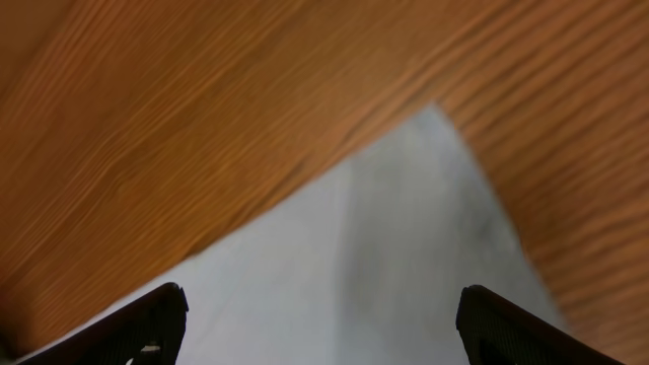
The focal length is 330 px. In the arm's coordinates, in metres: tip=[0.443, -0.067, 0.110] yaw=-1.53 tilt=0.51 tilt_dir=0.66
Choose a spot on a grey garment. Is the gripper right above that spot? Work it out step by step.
Grey garment: at (326, 288)
Spot straight below the gripper: (380, 234)
Offset right in the image ≈ -0.036 m
Offset up in the image ≈ -0.039 m
Image right, in the arm's axes = (cos(yaw), sin(yaw)) = (cos(-1.53), sin(-1.53)) = (0.041, -0.999)
Image up, in the arm's axes = (-sin(yaw), cos(yaw)) = (0.999, 0.041)
Move = offset right × image right + offset up × image up = -0.036 × (0.041, -0.999) + (-0.039) × (0.999, 0.041) = (-0.040, 0.034) m
Target = tip + move = (0.443, -0.067) + (-0.040, 0.034) = (0.403, -0.033) m
Length of the move = √((-0.040)² + 0.034²) = 0.052 m
Lined up (within 0.02 m)? 0.052 ≥ 0.02, so no
